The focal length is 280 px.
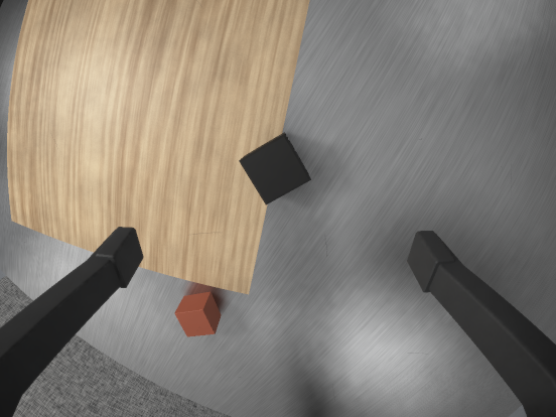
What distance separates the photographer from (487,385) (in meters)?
0.289

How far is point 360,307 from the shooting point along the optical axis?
0.239 meters

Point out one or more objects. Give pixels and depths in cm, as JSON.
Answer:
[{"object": "cube", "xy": [275, 168], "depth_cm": 17.1}, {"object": "block", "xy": [198, 314], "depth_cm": 21.3}]

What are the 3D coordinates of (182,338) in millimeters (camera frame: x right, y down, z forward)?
(-96, 134, 257)

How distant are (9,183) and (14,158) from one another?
0.033 m

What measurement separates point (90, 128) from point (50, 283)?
19.6 cm

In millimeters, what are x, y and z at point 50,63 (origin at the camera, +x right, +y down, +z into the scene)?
(-208, -133, 177)

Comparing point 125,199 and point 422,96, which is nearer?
point 422,96

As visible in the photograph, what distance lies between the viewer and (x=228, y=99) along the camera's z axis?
0.190 meters

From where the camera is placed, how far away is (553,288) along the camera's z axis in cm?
23.8

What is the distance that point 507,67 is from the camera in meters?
0.171

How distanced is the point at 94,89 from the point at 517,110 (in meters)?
0.370

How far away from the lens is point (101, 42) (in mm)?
174

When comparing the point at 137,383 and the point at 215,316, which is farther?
the point at 137,383

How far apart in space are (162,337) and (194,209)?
153mm

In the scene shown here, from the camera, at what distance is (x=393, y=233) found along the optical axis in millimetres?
217

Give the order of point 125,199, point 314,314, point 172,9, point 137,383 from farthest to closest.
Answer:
point 137,383 > point 314,314 > point 125,199 > point 172,9

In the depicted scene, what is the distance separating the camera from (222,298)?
0.785ft
